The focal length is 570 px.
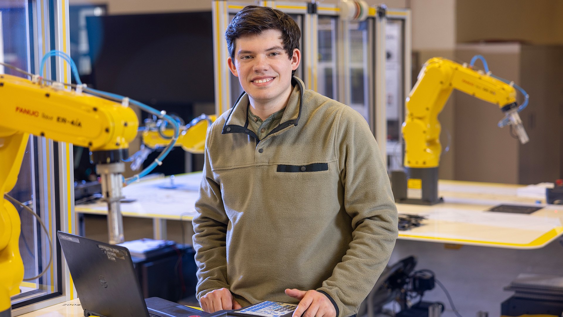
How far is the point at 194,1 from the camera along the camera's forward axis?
6438 millimetres

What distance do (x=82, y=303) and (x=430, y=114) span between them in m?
2.16

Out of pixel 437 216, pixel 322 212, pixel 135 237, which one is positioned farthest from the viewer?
pixel 135 237

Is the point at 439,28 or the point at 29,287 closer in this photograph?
the point at 29,287

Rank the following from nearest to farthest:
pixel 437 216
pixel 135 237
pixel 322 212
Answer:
pixel 322 212 → pixel 437 216 → pixel 135 237

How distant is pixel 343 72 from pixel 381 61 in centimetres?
24

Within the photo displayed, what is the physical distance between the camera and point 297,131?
1513 millimetres

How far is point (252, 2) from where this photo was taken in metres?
3.82

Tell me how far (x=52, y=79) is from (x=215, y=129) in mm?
481

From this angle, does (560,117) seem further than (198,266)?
Yes

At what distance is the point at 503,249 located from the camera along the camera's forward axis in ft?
17.6

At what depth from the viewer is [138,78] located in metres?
5.50

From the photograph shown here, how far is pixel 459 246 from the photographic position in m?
2.60

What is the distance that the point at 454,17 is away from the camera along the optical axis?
5984 millimetres

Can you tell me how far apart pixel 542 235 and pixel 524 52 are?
13.0 feet

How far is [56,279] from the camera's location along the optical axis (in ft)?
5.50

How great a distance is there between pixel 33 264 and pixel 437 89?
7.12ft

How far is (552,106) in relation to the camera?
592cm

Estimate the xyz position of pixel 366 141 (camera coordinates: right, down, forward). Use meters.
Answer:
(0.22, -0.04, 1.47)

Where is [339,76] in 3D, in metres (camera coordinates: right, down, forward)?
(0.35, -0.50, 3.45)

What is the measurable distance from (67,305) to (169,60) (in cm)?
406

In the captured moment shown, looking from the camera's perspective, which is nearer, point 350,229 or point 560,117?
point 350,229

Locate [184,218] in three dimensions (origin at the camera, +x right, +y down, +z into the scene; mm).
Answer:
(-476, 294, 2789)
